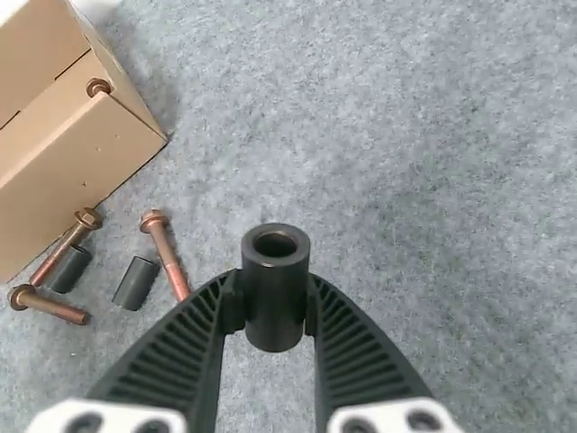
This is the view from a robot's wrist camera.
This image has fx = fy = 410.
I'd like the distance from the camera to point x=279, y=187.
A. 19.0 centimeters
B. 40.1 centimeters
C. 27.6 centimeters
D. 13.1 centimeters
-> C
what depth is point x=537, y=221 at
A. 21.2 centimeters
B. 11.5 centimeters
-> A
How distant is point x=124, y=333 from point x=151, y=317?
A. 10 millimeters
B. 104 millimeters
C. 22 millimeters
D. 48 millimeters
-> C
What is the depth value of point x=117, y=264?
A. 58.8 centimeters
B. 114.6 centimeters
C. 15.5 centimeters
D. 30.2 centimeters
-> D
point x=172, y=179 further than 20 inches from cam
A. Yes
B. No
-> B
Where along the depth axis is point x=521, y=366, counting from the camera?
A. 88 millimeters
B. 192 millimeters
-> B
